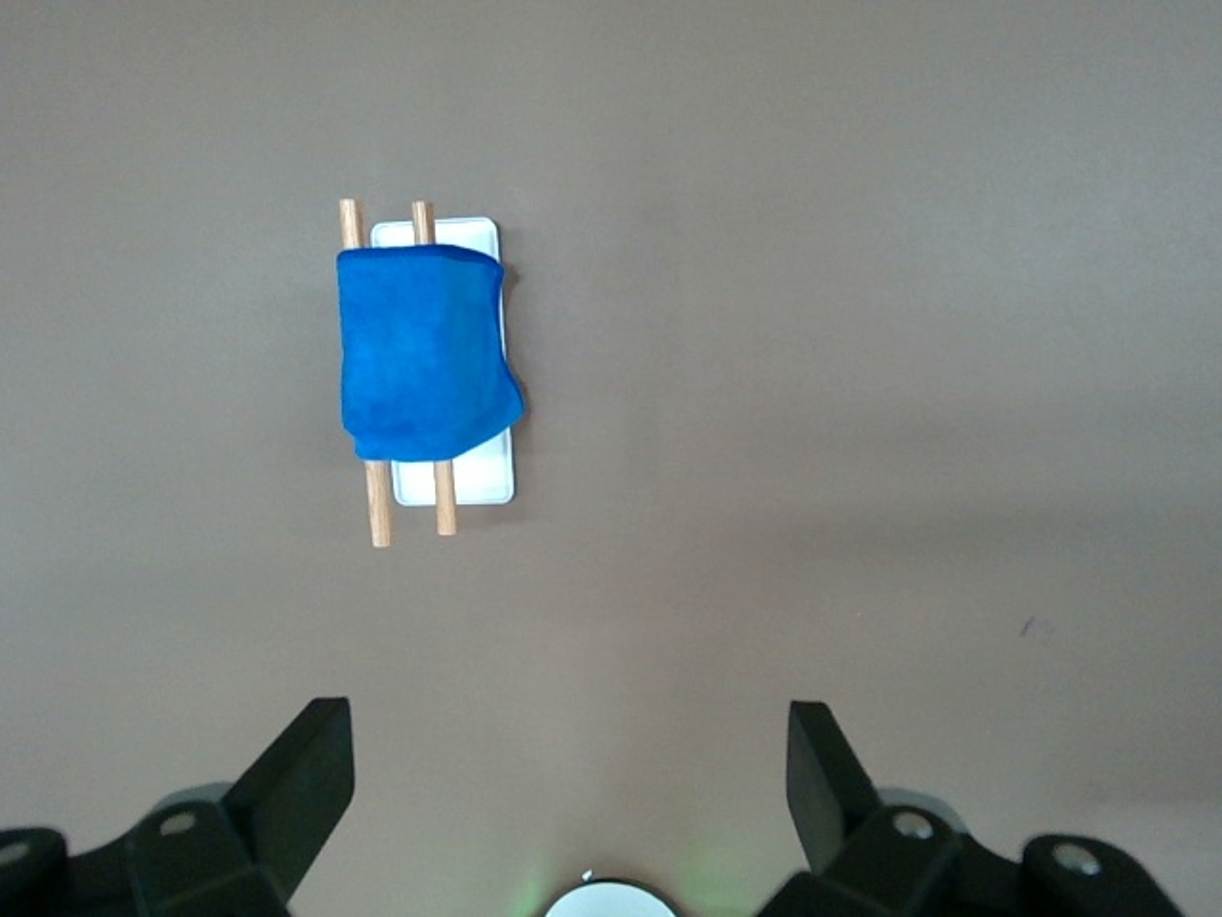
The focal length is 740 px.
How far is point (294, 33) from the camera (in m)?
0.603
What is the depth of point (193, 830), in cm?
10.7
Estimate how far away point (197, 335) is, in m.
0.651
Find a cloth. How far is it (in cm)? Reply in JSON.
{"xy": [430, 392], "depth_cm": 52.3}
